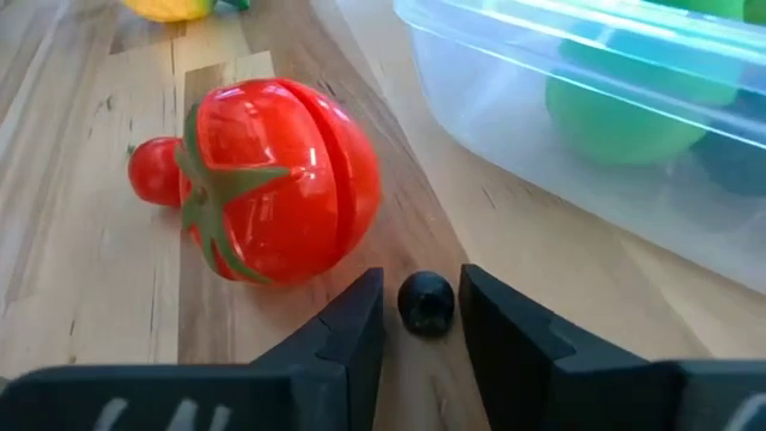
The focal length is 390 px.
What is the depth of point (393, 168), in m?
0.142
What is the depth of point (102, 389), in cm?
3.5
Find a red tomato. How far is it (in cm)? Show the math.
Location: (152, 167)
Edge pixels: (154, 139), (154, 202)
Size in the image = 202 - 139 = 63 px
Actual size ~ 2.1 cm
Depth = focal length * actual size / size in the image = 390 * 2.1 / 63 = 13.0 cm
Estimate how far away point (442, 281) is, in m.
0.105
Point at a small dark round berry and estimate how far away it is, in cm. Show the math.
Location: (426, 295)
Edge pixels: (426, 272), (426, 337)
Size in the image = 337 - 272 = 65 px
Actual size ~ 1.7 cm
Depth = focal length * actual size / size in the image = 390 * 1.7 / 65 = 10.2 cm
